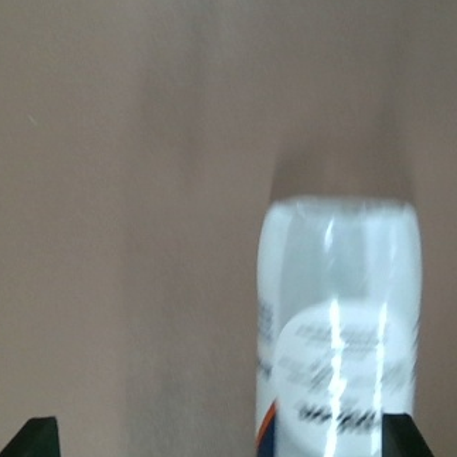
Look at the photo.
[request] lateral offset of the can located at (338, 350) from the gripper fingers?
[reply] 46 mm to the right.
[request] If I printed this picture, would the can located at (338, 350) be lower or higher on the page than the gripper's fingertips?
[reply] The can located at (338, 350) is higher in the picture.
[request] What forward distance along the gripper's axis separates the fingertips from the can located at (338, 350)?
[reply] 65 mm more.
